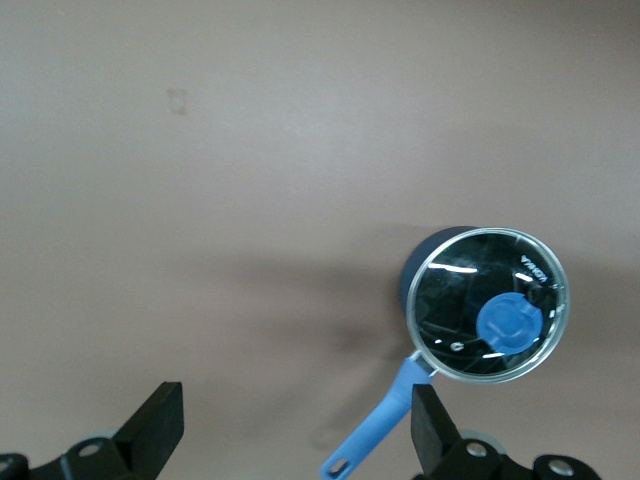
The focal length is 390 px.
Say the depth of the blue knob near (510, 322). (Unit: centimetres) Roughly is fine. About 37 centimetres
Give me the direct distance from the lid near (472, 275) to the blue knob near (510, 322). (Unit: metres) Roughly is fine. About 0.06 metres
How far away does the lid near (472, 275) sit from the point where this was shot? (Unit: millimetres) About 406 millimetres
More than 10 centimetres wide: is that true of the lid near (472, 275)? Yes
